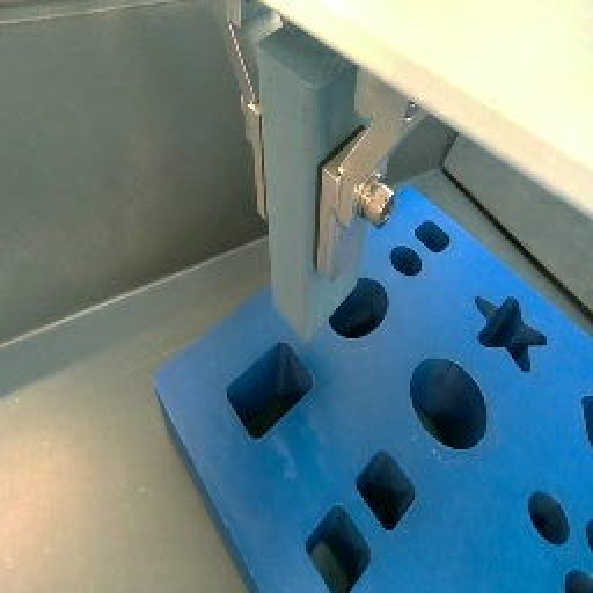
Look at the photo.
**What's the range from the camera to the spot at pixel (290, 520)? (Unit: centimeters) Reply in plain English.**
From the lens, the spot at pixel (290, 520) is about 16.3cm away.

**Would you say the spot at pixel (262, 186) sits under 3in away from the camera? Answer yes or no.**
No

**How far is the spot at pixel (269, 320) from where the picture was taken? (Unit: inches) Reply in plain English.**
The depth of the spot at pixel (269, 320) is 8.6in.

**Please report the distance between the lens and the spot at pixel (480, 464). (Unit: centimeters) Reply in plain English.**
In camera coordinates, the spot at pixel (480, 464) has a depth of 18.3cm.

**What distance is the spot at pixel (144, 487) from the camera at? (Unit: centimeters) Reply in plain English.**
From the viewpoint of this photo, the spot at pixel (144, 487) is 21.2cm away.

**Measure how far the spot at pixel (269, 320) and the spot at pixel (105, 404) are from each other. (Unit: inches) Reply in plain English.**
The estimated distance from the spot at pixel (105, 404) to the spot at pixel (269, 320) is 4.6in.

